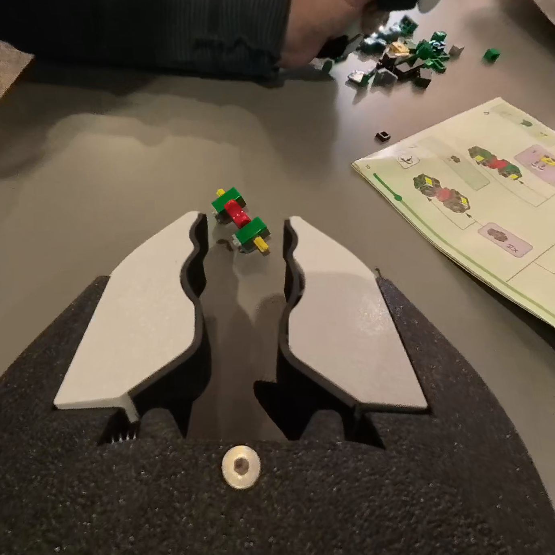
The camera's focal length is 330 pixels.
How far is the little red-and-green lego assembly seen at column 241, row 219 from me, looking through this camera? about 17.0 cm
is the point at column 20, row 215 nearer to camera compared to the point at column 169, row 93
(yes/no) yes
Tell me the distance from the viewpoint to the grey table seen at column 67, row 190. about 18.1 cm
